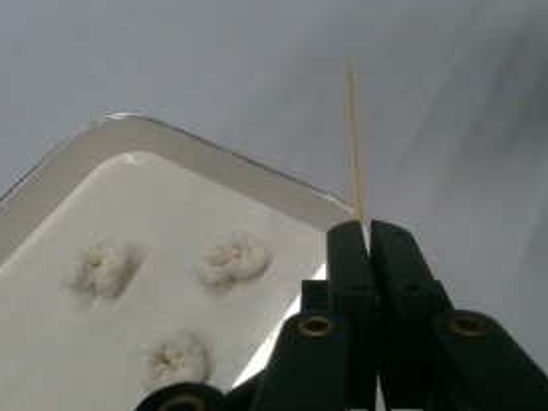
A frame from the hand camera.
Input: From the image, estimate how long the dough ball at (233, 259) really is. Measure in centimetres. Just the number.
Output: 2.8
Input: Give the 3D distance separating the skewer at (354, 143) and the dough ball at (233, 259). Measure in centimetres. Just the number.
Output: 8.3
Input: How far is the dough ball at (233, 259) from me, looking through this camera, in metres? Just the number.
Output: 0.173
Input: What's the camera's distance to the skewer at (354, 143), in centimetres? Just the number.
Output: 21.0
